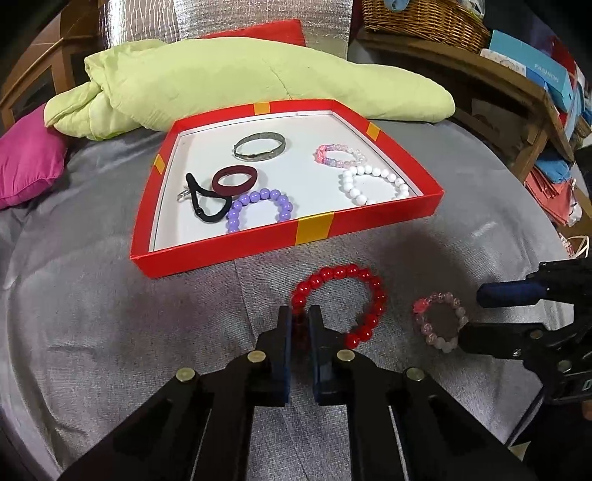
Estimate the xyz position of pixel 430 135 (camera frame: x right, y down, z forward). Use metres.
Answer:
(0.268, -0.235, 0.346)

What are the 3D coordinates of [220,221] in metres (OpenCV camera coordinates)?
(-0.063, -0.028, 0.184)

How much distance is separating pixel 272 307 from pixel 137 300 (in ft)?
0.345

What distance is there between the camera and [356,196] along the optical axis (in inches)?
7.63

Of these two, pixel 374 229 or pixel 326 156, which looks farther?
pixel 326 156

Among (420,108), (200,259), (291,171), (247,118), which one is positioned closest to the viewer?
(200,259)

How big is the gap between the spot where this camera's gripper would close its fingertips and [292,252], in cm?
5.1

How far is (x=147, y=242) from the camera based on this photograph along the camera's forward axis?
161mm

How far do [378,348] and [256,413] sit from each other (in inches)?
3.17

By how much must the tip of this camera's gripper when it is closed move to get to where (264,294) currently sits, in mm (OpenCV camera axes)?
(-20, -9, 16)

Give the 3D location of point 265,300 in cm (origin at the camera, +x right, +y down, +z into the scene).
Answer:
(-1.9, 2.9, 14.3)

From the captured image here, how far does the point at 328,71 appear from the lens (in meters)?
0.286

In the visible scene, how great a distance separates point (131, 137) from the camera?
291mm

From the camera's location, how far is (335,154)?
24.3cm

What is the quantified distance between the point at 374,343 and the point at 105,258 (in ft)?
0.772

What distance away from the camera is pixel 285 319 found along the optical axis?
0.109 metres

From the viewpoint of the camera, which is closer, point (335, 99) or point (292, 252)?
point (292, 252)

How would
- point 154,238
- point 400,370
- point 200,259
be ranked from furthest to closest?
point 154,238 → point 200,259 → point 400,370

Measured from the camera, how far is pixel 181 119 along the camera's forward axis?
272mm

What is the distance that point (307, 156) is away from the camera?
0.786 ft

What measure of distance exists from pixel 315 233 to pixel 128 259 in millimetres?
162

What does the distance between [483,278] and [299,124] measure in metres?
0.307

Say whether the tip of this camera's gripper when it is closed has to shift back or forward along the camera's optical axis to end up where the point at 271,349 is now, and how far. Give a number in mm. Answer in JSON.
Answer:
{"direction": "back", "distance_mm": 43}

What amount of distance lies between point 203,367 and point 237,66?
1.219 ft

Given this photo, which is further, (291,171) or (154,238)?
(291,171)

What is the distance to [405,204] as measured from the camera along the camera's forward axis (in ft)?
0.544

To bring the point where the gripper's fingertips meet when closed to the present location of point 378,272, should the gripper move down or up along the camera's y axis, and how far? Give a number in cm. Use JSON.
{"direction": "up", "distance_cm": 2.2}
